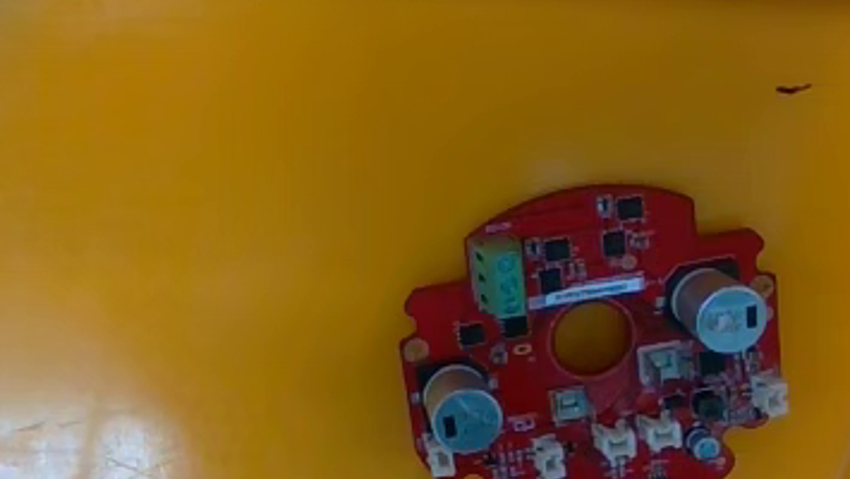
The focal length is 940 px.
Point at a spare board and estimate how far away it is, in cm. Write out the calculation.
Position in the image: (592, 358)
Opposite edges: (407, 378), (776, 343)
Span in pixels = sqrt((776 - 407)^2 + (378 - 343)^2) = 371 px
Real span ≈ 9.0 cm
Distance from the camera = focal length * real span / span in pixels = 940 * 9.0 / 371 = 22.8 cm
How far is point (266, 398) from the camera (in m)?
0.24
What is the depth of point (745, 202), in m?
0.22
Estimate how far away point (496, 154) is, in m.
0.22
